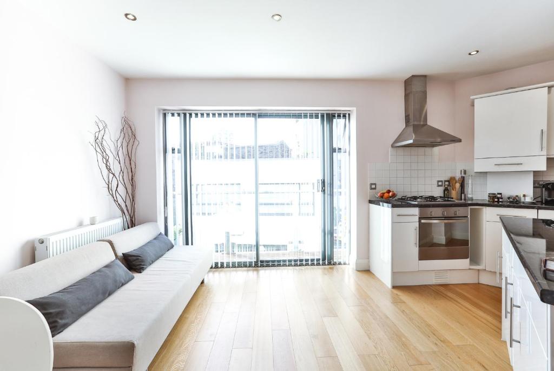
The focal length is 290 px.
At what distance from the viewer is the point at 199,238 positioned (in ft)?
13.3

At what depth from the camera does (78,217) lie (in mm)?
2826

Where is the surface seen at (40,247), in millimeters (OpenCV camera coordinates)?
(-1817, 478, 2236)

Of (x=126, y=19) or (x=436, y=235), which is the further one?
(x=436, y=235)

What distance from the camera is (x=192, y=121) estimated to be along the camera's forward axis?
13.2ft

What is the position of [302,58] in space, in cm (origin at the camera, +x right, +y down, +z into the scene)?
(28, -139, 319)

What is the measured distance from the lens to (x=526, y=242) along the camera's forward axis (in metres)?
1.43

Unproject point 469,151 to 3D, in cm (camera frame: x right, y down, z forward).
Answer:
(262, -46, 396)

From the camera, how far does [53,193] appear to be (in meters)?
2.48

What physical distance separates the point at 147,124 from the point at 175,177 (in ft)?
2.56

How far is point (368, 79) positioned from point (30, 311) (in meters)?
4.03

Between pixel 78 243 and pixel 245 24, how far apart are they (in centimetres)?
242

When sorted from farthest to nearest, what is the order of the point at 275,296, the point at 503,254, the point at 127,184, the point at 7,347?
the point at 127,184, the point at 275,296, the point at 503,254, the point at 7,347

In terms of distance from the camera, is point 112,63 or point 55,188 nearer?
point 55,188

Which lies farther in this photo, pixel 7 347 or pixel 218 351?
pixel 218 351

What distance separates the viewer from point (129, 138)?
3.81 metres

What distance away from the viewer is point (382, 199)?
148 inches

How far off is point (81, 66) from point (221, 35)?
57.0 inches

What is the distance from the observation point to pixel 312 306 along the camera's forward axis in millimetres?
2865

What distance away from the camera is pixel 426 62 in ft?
10.9

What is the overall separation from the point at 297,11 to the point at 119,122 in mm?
2588

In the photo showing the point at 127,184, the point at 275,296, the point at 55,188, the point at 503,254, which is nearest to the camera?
the point at 503,254

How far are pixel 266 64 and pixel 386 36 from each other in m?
1.30
